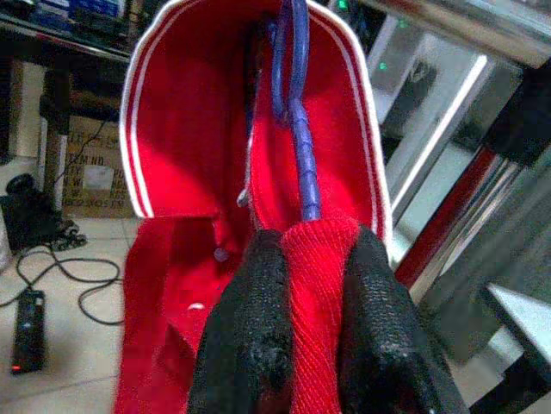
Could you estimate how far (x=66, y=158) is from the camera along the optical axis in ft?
3.718

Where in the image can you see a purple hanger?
[297, 128]

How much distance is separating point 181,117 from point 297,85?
0.097m

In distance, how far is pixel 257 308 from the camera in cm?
6.1

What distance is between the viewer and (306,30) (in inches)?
4.52

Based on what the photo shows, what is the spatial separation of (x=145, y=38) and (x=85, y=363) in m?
0.965

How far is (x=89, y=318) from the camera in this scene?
3.197 feet

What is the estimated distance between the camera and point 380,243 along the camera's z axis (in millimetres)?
76

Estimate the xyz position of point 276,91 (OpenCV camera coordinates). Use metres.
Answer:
(0.000, -0.041, 0.128)

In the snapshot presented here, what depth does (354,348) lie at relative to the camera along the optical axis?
0.061 meters

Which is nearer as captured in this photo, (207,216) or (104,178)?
(207,216)

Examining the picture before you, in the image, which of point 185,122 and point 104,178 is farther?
point 104,178

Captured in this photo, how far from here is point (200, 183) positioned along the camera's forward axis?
0.673 feet

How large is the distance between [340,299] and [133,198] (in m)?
0.153

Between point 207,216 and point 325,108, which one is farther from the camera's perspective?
point 207,216

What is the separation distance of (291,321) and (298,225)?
2.0 cm

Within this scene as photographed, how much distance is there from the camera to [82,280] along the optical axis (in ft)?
3.482

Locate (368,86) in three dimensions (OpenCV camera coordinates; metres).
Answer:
(0.031, -0.040, 0.118)
